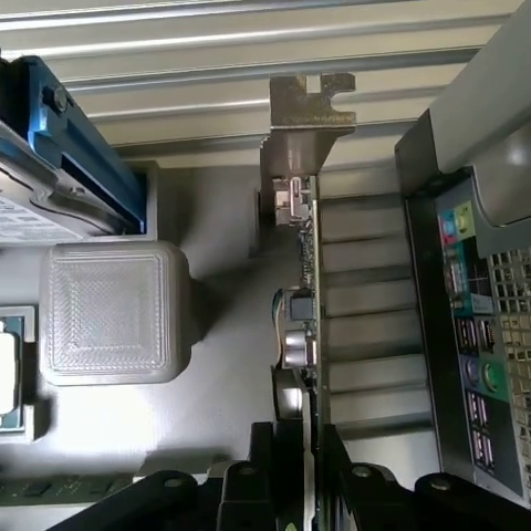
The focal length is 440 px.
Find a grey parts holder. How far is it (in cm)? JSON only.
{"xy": [116, 314], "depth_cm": 8.6}
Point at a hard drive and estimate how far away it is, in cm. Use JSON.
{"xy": [10, 166], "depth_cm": 10.8}
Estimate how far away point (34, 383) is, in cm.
21.9
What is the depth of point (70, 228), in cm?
17.6
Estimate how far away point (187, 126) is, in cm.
24.3
